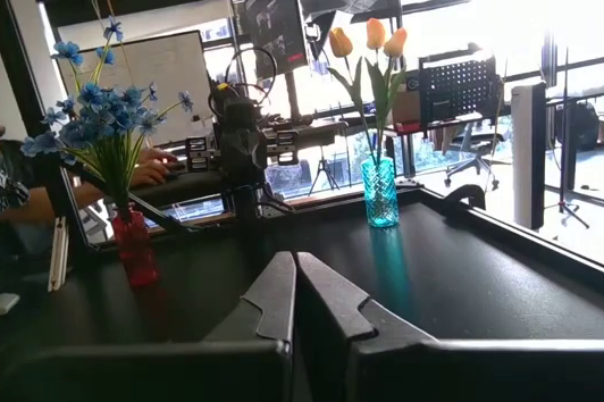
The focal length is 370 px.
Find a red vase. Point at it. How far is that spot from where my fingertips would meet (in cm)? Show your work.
Where the fingertips would meet: at (300, 267), depth ≈ 10.9 cm
Red vase: at (134, 246), depth ≈ 59.6 cm
Ahead = object depth − fingertip depth = 59.6 − 10.9 = 48.7 cm
Right of the fingertips ≈ -22.0 cm
Down from the fingertips ≈ 4.9 cm
Distance = √(ahead² + right² + down²) = √(48.7² + (-22.0)² + 4.9²) = 53.7 cm
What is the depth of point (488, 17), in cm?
356.8
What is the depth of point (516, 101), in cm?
222.5
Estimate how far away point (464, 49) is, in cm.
225.9
